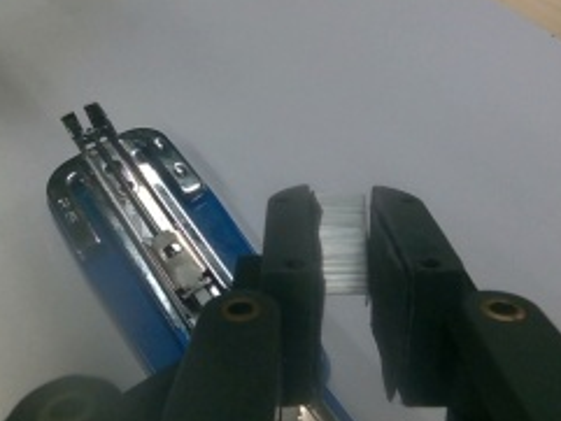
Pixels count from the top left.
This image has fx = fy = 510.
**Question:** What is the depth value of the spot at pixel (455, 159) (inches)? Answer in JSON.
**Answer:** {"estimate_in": 8.6}

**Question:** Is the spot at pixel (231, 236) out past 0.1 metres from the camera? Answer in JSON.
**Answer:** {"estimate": true}

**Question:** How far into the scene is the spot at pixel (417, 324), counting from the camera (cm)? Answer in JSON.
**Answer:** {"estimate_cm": 7.5}

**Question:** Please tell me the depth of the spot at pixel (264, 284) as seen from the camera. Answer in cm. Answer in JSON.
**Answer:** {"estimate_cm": 7.7}

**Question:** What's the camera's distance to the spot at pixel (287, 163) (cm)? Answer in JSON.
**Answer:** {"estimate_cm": 22.4}

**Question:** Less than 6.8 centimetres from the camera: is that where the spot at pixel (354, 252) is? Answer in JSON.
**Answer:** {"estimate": false}

